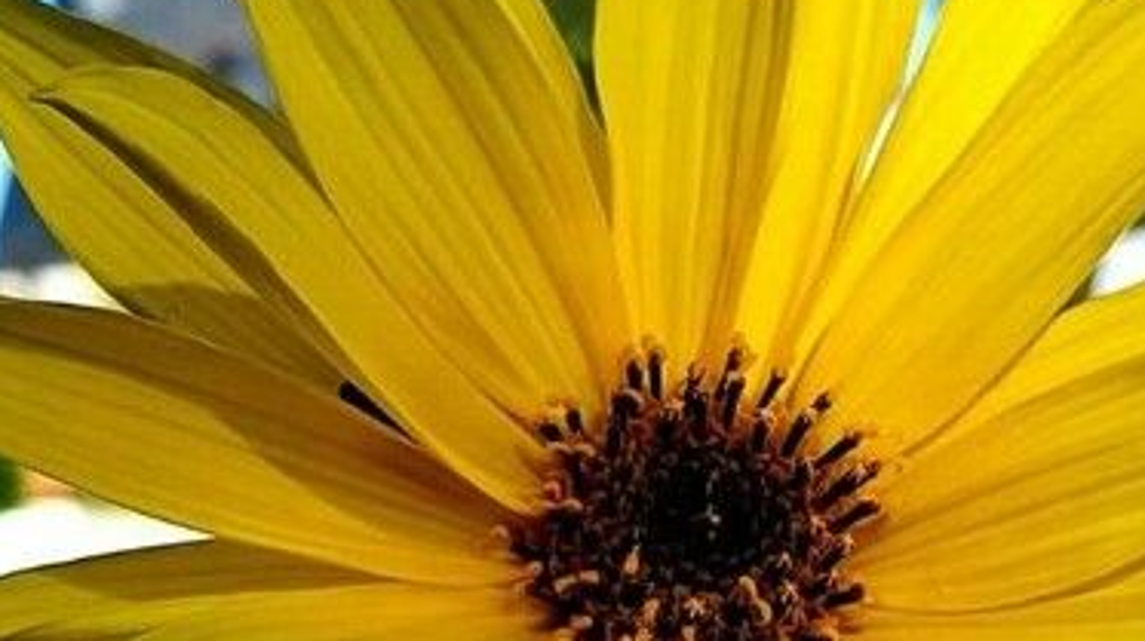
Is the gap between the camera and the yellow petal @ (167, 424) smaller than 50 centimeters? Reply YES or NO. YES.
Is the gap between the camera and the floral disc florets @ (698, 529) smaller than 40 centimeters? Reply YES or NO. YES.
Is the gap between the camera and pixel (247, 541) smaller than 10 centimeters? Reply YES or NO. NO.
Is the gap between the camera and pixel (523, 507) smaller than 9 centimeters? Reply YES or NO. NO.
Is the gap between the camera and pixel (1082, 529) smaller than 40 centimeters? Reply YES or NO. YES.
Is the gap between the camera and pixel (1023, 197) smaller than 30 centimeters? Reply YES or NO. YES.
